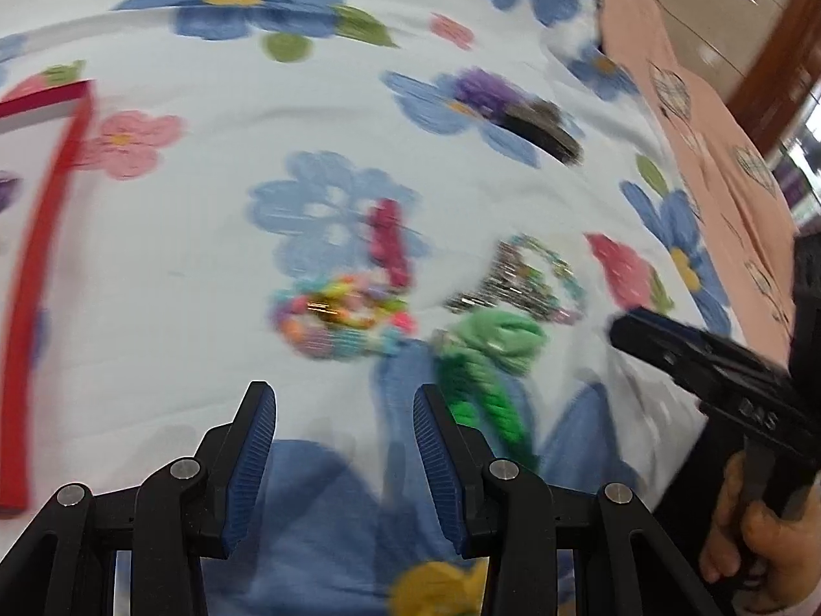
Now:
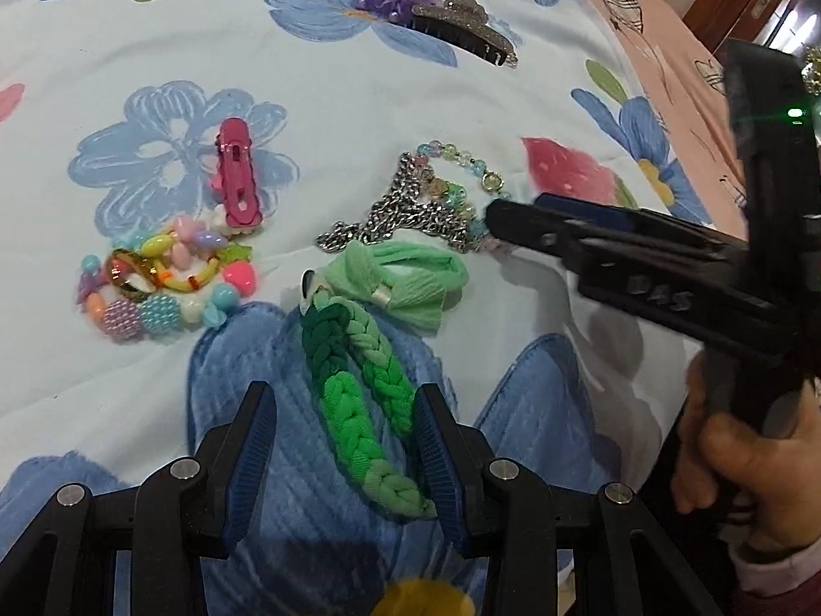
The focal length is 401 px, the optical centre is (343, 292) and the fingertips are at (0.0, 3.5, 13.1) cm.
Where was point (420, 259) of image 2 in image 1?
[518, 325]
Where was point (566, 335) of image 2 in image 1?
[605, 384]
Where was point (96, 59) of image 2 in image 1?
[252, 113]
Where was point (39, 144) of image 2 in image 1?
[209, 181]
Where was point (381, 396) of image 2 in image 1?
[492, 414]
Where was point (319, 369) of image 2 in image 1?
[448, 396]
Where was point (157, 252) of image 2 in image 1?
[336, 296]
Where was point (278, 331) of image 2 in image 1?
[431, 363]
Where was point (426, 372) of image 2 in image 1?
[521, 400]
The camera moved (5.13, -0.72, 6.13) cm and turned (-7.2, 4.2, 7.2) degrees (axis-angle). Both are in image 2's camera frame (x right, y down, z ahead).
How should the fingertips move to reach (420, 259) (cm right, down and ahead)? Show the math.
In image 1: (518, 325)
Lens distortion: too large to triangulate
Depth by eye ≈ 15.7 cm
Right of the camera = (x - centre x) · depth / focal length = (420 - 343) · 15.7 / 401 = 3.0 cm
Down from the camera = (y - centre y) · depth / focal length = (259 - 292) · 15.7 / 401 = -1.3 cm
Offset = (right, down, depth) - fingertips = (3.0, -1.3, 15.7) - (0.0, 3.5, 13.1) = (3.0, -4.8, 2.6) cm
Between the fingers? no
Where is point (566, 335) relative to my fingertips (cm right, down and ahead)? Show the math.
In image 1: (605, 384)
Lens distortion: too large to triangulate
Depth by eye ≈ 15.8 cm
Right of the camera ≈ 9.9 cm
Down from the camera ≈ 1.9 cm
Offset = (right, down, depth) - fingertips = (9.9, 1.9, 15.8) - (0.0, 3.5, 13.1) = (9.9, -1.6, 2.7) cm
Between the fingers? no
